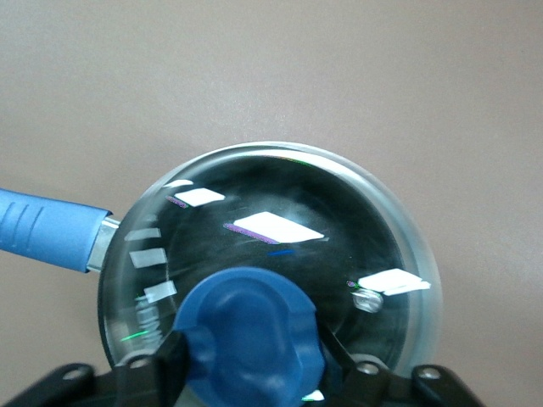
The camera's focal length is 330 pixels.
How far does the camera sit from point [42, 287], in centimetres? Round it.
27 cm

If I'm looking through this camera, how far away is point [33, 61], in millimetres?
264 mm

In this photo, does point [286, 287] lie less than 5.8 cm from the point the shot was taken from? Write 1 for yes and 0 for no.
0

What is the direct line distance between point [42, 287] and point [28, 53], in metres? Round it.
0.19 m

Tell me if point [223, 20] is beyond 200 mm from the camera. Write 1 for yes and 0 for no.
1

